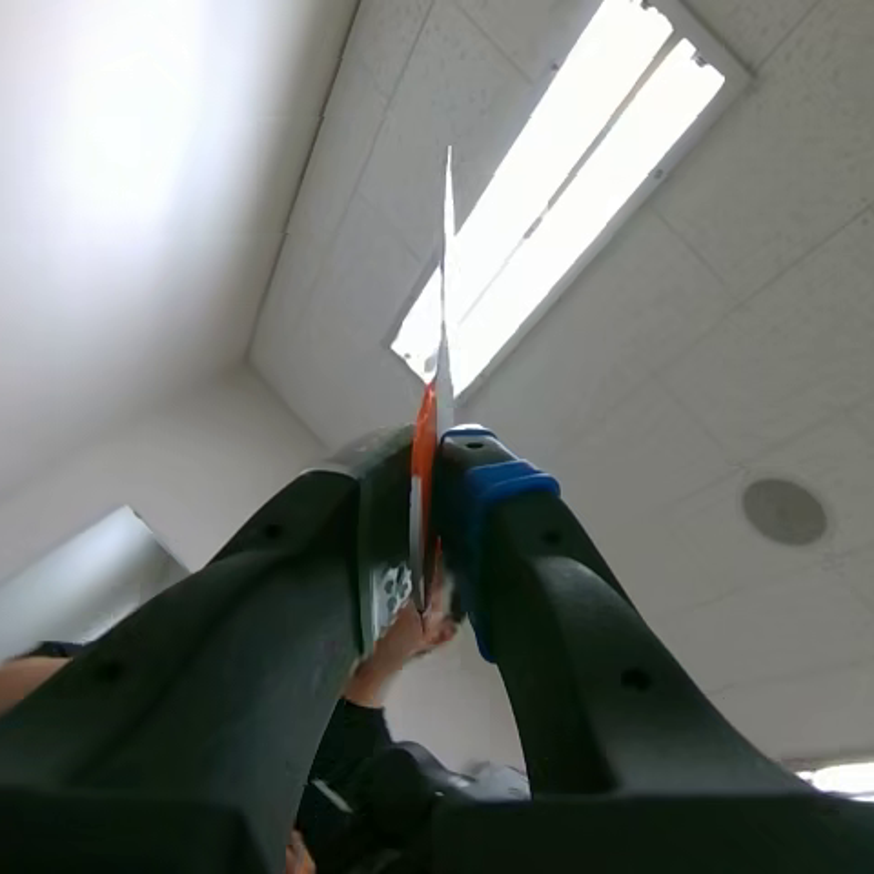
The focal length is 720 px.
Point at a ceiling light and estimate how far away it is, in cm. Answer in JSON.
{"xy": [632, 86], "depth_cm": 124.7}
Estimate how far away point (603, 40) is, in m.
1.237
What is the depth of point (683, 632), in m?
2.077
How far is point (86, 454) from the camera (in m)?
2.231
